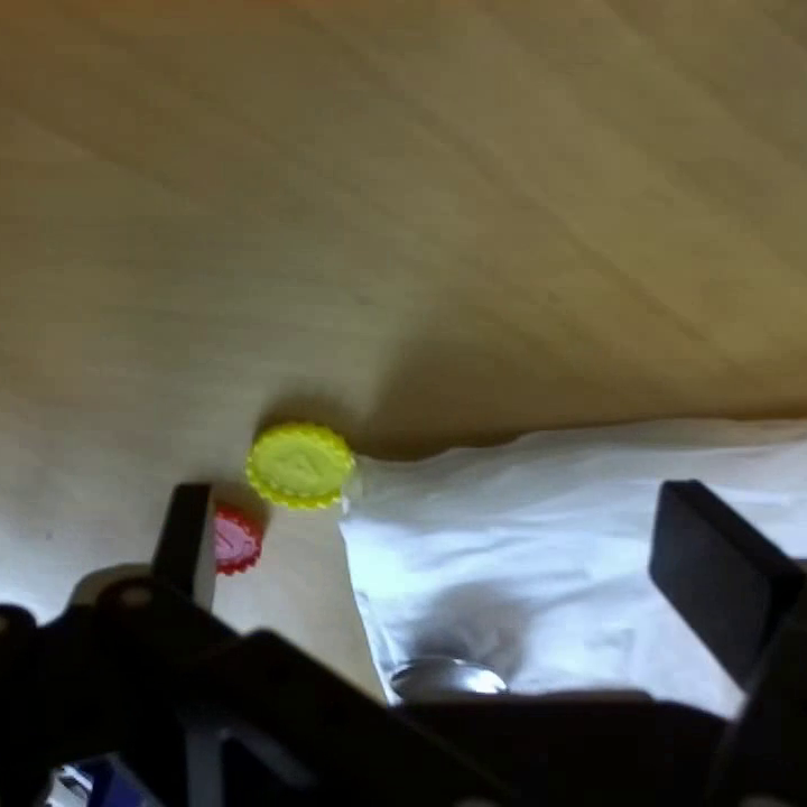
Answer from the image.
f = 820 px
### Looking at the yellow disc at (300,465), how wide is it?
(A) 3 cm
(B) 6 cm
(A) 3 cm

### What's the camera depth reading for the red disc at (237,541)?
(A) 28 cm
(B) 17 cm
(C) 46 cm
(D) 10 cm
(A) 28 cm

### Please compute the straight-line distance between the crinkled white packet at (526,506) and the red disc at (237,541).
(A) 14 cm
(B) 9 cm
(B) 9 cm

